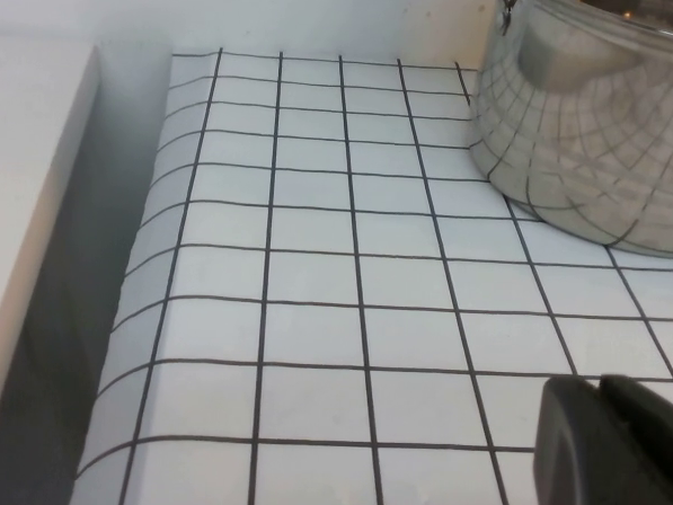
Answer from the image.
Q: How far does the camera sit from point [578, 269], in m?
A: 0.389 m
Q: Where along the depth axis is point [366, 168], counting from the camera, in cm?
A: 45.4 cm
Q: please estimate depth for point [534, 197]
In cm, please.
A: 41.6 cm
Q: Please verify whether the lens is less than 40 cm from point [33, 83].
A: Nope
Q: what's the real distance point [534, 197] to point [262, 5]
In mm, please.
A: 282 mm
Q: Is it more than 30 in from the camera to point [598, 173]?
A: Nope
